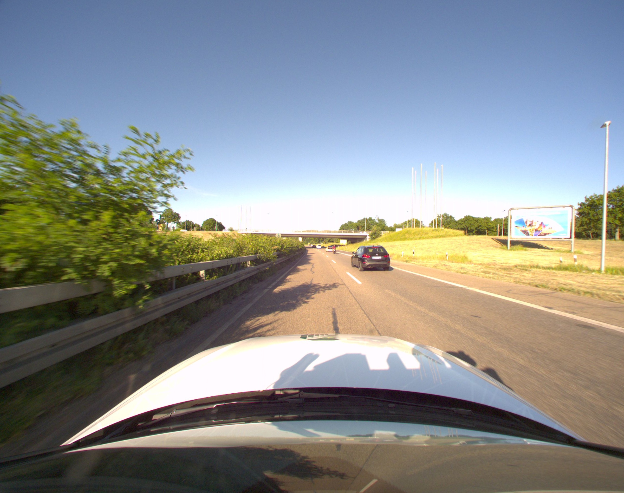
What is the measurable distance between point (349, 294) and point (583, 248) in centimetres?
6195

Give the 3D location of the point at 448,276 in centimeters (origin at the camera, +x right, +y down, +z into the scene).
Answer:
(628, 148, 1110)

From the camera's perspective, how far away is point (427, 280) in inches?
391

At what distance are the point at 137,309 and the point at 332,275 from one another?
957 cm

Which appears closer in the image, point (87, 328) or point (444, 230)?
point (87, 328)

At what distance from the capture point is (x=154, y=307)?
3.41m

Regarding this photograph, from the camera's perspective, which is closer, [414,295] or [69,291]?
[69,291]

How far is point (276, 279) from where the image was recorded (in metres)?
11.0

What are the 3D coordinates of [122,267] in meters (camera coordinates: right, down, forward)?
(-2.26, 0.25, 2.72)

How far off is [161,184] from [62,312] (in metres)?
1.85

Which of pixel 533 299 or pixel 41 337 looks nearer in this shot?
pixel 41 337

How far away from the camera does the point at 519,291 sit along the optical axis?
7.41 metres

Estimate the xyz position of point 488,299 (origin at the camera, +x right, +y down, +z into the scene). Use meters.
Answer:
(4.70, 1.47, 6.39)

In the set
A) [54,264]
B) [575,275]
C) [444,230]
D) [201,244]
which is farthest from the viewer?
[444,230]

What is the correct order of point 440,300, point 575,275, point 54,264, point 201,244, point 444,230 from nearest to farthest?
point 54,264, point 440,300, point 201,244, point 575,275, point 444,230

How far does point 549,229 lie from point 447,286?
48.5 meters

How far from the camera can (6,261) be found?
7.36 feet

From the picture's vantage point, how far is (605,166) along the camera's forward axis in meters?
13.2

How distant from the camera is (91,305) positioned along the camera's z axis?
110 inches

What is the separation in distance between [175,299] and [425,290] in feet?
23.4

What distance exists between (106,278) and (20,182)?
1469 mm

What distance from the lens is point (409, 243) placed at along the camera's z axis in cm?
5426

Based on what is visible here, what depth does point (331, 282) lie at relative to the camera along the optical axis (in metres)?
9.52
